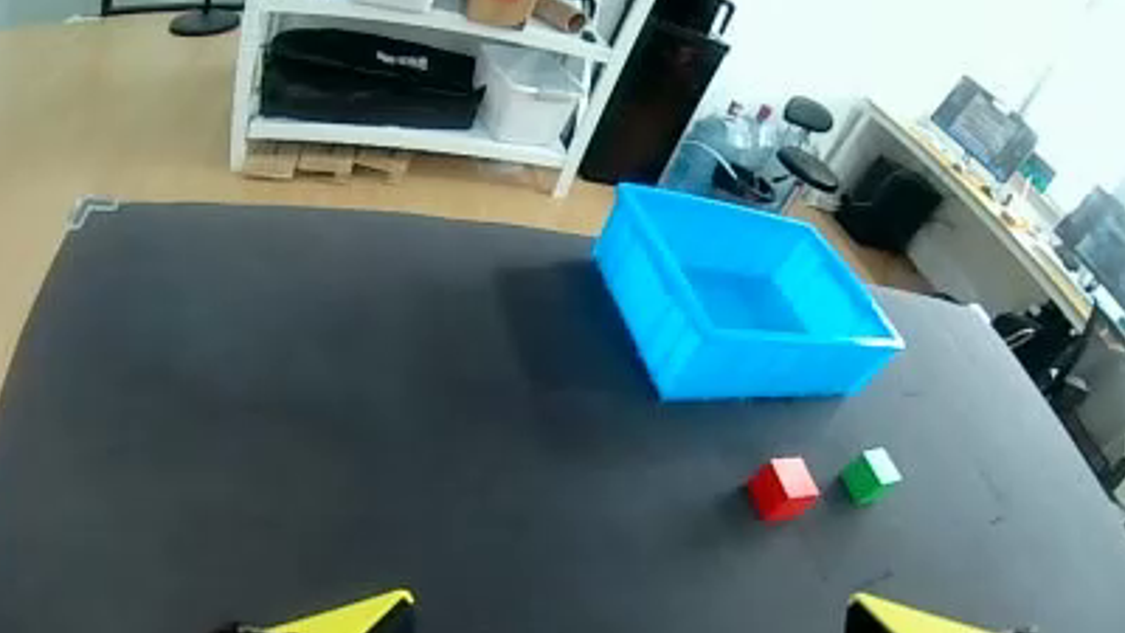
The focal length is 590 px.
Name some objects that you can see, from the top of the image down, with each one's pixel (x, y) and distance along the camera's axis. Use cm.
black case: [324, 74], 140.0 cm
white plastic box: [530, 97], 168.4 cm
black stool: [811, 119], 230.0 cm
white metal shelf: [262, 128], 136.4 cm
computer monitor: [994, 136], 240.2 cm
blue plastic bin: [718, 299], 51.9 cm
green cube: [873, 474], 40.9 cm
red cube: [786, 488], 35.9 cm

